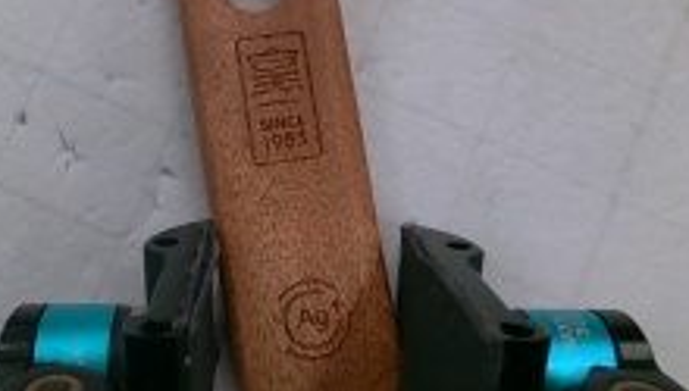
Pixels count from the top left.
camera range to point (14,67) (cm): 10.7
depth order point (546,73) vs point (371,233) - farther: point (546,73)
distance from camera to point (461,370) (cm): 7.5
nearer of point (590,117) and point (477,373): point (477,373)
point (82,32) depth from viewpoint (cm): 11.0
